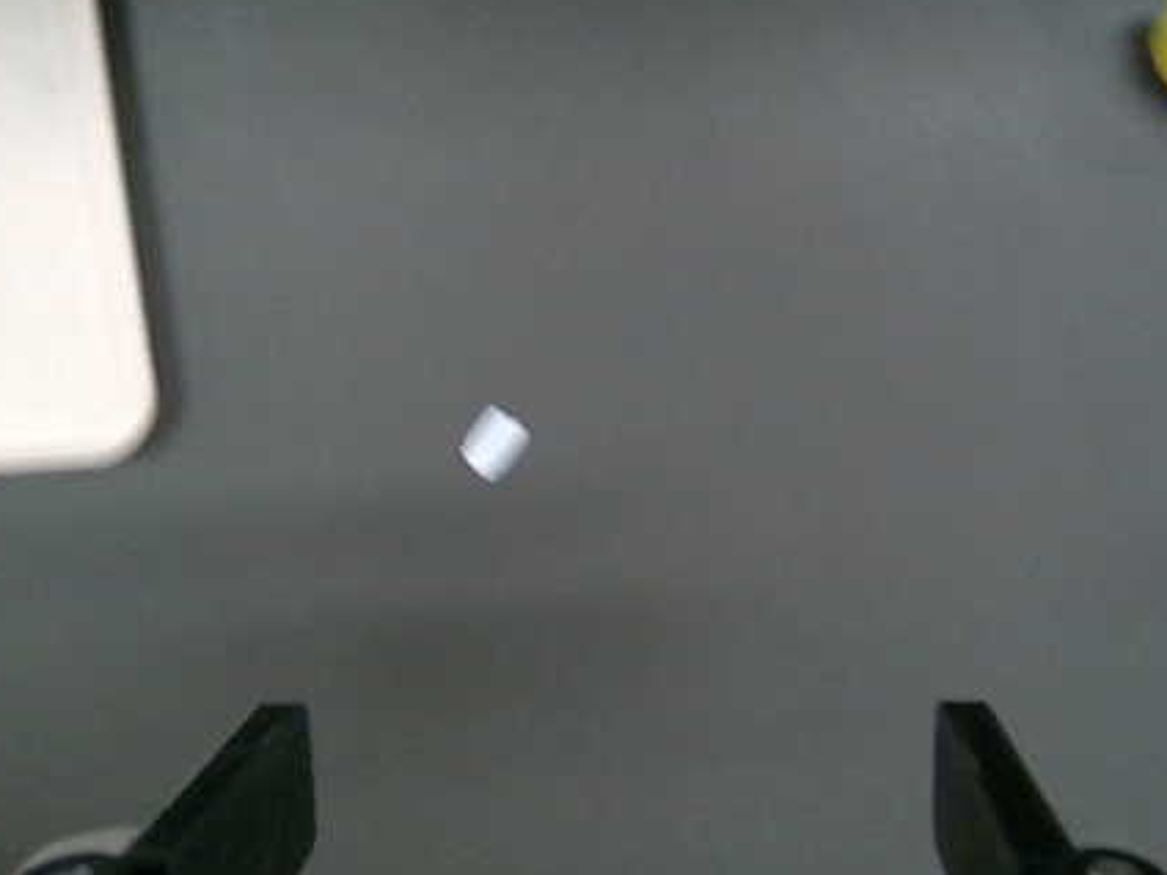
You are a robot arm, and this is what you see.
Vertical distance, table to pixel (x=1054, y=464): 0.0 centimetres
